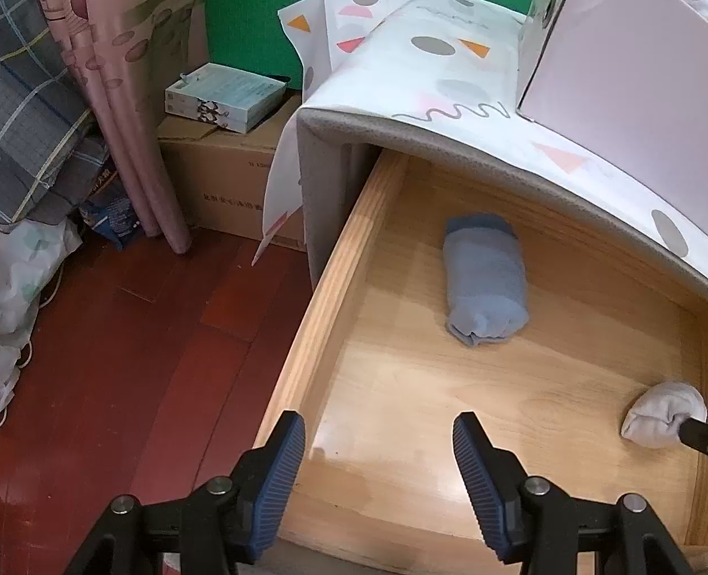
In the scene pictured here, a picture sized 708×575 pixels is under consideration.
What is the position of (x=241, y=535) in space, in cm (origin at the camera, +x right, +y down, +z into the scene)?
(-2.6, 5.3, 5.9)

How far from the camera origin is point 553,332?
252mm

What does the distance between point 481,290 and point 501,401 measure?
3.23 inches

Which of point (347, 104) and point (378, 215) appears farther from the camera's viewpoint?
point (378, 215)

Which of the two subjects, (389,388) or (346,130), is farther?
(389,388)

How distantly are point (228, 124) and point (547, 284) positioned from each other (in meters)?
0.50

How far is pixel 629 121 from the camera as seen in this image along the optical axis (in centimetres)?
12.5

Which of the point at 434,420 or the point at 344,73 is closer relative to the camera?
the point at 344,73

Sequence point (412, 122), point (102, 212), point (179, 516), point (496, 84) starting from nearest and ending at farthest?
1. point (179, 516)
2. point (412, 122)
3. point (496, 84)
4. point (102, 212)

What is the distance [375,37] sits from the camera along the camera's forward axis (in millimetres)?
198

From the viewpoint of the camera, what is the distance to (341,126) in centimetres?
15.1

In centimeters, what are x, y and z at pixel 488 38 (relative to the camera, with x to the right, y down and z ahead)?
(10.7, -21.5, 22.2)

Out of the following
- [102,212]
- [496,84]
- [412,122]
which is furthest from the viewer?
[102,212]

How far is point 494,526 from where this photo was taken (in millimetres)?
61

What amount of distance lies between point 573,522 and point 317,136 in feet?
0.59

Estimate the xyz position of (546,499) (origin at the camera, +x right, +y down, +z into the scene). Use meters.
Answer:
(0.044, 0.048, 0.060)

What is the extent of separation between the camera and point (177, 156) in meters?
0.49

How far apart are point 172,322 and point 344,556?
1.867 feet

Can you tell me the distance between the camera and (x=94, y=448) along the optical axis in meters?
0.45

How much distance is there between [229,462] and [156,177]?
1.484ft

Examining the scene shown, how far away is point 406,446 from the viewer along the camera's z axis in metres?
0.21

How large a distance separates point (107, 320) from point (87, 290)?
0.11 meters

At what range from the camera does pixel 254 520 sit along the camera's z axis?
63mm
